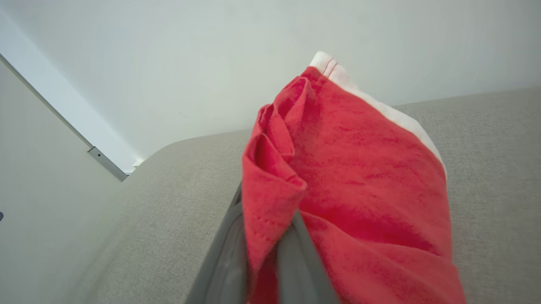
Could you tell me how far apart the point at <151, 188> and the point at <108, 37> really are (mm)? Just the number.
592

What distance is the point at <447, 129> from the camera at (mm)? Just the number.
251

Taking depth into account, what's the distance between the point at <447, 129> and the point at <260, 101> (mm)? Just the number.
440

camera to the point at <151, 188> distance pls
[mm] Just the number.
384

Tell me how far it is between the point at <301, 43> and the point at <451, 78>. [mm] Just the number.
311

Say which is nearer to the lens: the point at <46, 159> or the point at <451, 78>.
point at <451, 78>

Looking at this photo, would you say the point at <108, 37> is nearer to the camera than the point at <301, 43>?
No.

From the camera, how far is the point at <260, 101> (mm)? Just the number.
598

